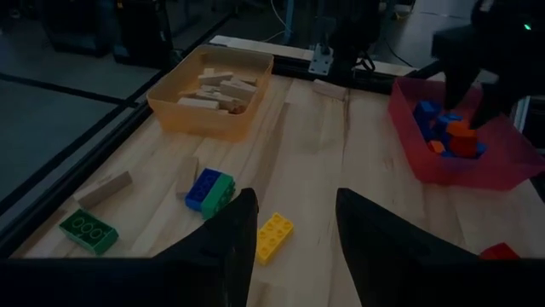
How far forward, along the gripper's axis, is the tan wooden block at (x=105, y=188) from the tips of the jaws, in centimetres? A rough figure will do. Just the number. 26
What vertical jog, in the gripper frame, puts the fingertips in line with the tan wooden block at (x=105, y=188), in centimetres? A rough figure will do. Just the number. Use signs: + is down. 12
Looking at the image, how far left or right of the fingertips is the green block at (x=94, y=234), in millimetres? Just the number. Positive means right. -238
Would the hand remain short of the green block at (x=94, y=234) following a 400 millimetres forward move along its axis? No
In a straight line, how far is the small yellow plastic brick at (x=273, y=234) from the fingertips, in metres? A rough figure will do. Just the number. 0.26
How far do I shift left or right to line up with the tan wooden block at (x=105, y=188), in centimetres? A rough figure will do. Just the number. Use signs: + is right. -26
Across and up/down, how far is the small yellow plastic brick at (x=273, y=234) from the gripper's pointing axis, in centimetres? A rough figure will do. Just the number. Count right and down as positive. (-1, 16)
